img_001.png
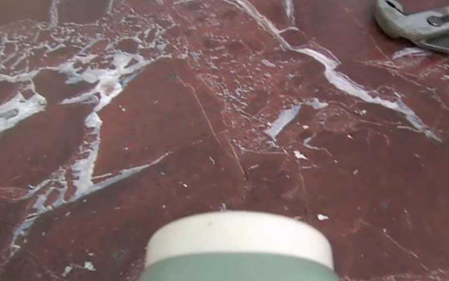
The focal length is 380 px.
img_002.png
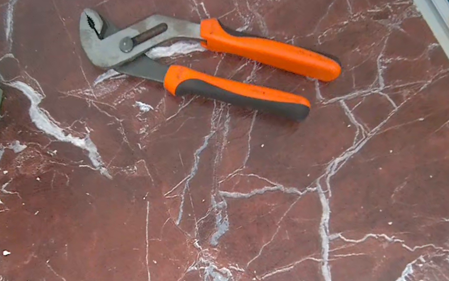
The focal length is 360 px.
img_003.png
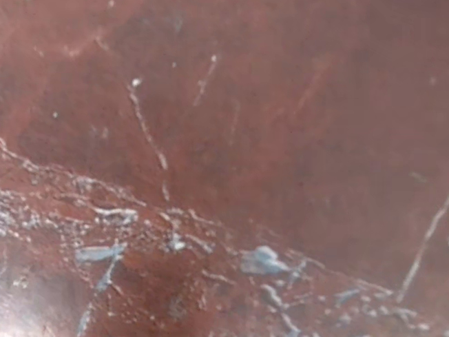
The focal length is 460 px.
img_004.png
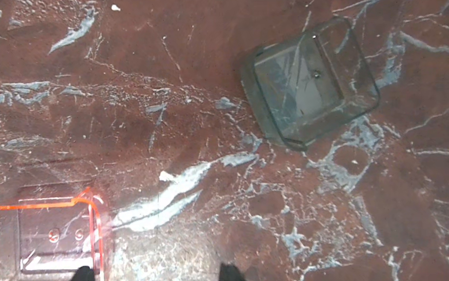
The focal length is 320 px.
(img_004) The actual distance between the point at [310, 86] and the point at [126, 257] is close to 15 centimeters.
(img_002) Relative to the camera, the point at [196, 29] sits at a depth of 29 centimeters.
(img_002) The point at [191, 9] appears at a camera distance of 31 centimeters.
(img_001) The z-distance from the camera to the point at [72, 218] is 20 centimeters.
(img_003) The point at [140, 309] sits 12 centimeters from the camera.
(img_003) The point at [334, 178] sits 12 centimeters from the camera.
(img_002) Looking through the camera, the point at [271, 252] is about 27 centimeters away.
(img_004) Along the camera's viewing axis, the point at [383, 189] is 22 centimeters out.
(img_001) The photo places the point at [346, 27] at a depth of 30 centimeters.
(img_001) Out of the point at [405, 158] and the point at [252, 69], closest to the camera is the point at [405, 158].
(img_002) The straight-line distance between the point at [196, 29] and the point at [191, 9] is 3 centimeters.
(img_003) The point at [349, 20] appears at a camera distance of 12 centimeters.
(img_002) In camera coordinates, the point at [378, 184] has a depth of 28 centimeters.
